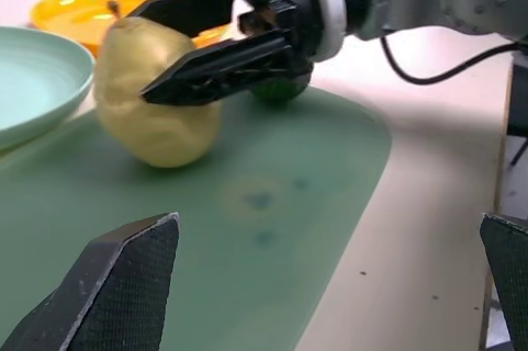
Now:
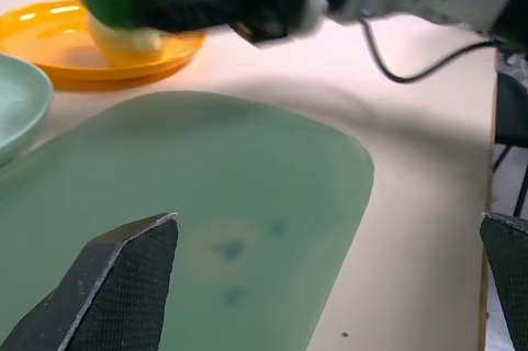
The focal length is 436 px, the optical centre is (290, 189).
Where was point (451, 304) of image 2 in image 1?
[461, 252]
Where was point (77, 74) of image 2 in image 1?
hidden
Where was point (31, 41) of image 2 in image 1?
[71, 23]
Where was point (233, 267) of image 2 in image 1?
[261, 215]
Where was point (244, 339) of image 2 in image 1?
[272, 273]
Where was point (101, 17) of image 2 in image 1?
moved
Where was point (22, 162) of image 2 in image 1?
[69, 126]
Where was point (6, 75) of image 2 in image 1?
[51, 51]
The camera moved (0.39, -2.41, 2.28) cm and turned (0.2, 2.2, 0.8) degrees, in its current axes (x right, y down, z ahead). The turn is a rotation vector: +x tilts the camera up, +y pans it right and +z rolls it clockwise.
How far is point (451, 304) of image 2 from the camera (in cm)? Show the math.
Same point in image 1: (461, 252)
Lens distortion: small
Corrected for the turn = (461, 252) rotated by (-0.2, -2.2, -0.8) degrees = (443, 250)
Disparity in y = 250 - 304 = -54 px
Pixels from centre = 250 - 189 = 61 px
Depth = (focal length * move down - pixels from centre * move ahead) / disparity = (436 * (-2.41) - 61 * 2.28) / (-54) = (-1050.76 - 139.08) / (-54) = -1189.84 / (-54) = 22.0 cm
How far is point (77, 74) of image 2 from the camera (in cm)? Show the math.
Same point in image 1: hidden, so can't triangulate
Estimated depth: about 35.7 cm
